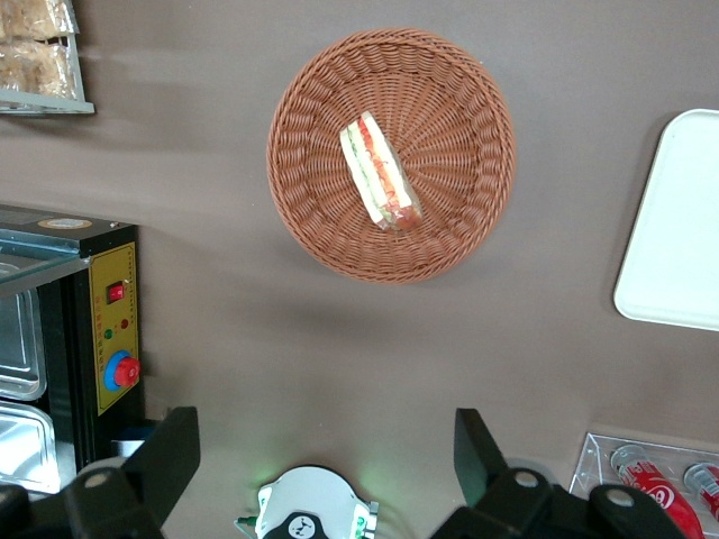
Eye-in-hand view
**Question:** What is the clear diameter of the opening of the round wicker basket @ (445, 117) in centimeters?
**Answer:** 27.6 cm.

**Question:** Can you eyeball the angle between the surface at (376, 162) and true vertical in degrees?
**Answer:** 52°.

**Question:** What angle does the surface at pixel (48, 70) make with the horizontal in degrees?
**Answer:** 3°.

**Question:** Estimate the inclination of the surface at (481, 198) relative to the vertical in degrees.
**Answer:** 34°.

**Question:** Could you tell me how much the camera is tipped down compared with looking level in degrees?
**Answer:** 73°.

